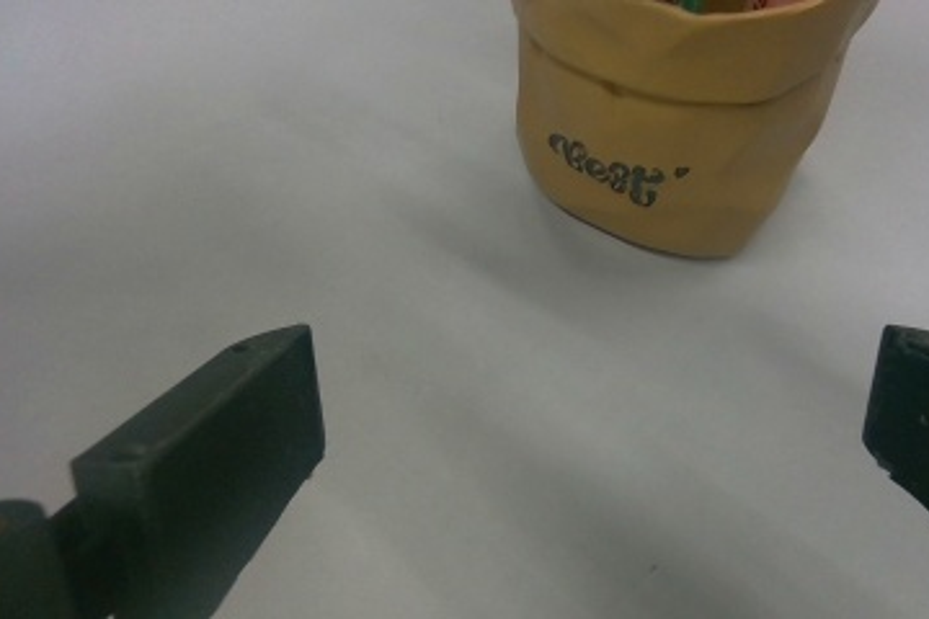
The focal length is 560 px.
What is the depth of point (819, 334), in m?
0.14
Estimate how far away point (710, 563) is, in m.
0.12
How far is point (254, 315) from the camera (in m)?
0.17
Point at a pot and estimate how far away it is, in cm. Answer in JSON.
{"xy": [677, 127], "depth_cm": 11.8}
